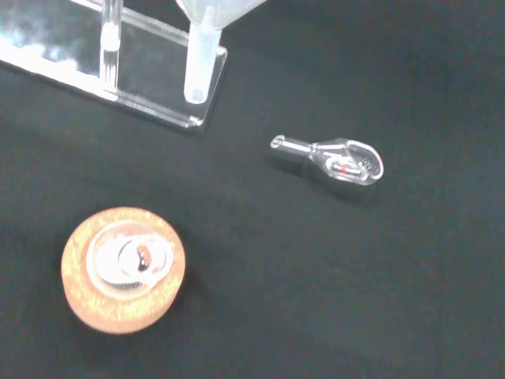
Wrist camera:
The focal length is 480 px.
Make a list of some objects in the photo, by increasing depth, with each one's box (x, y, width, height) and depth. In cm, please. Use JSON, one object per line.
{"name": "round wooden stand", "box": [62, 208, 123, 126], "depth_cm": 30.3}
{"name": "clear acrylic rack", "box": [0, 0, 227, 129], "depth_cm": 43.1}
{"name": "small clear glass flask", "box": [270, 135, 113, 51], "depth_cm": 44.4}

